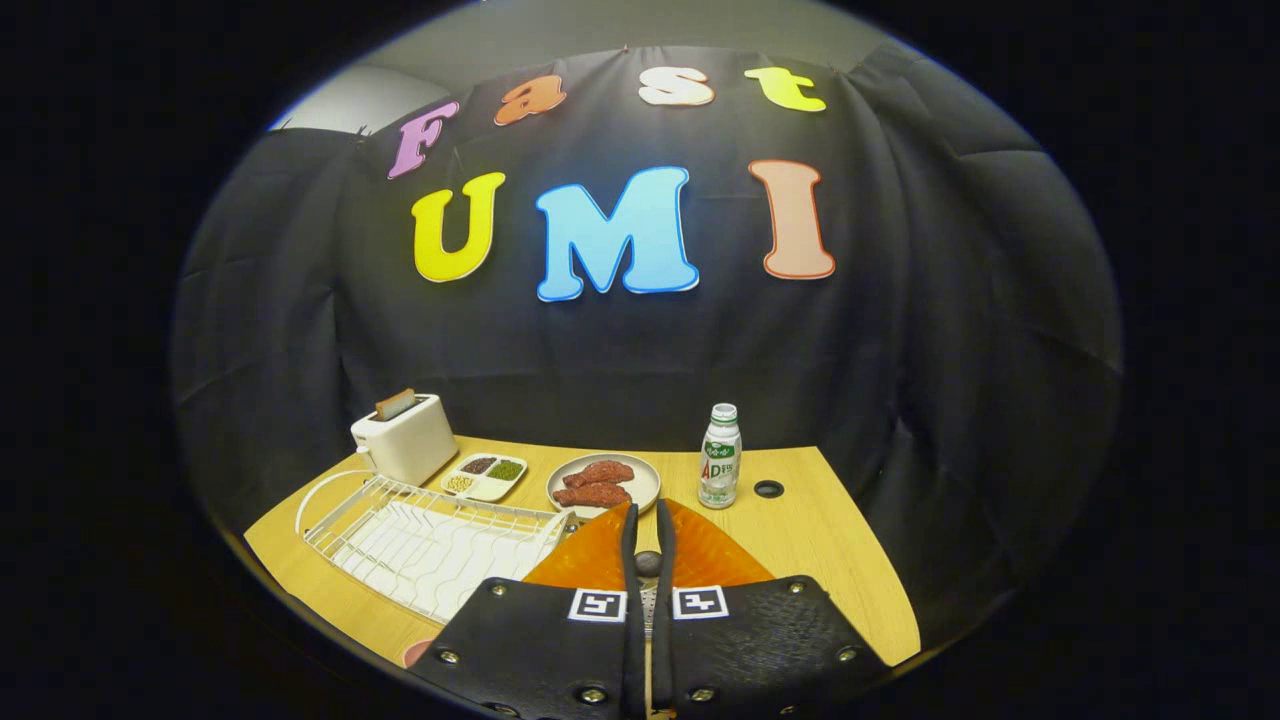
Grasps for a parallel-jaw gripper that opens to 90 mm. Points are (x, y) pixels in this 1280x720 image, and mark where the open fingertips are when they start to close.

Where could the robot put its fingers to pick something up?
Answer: [[702, 427], [745, 428]]

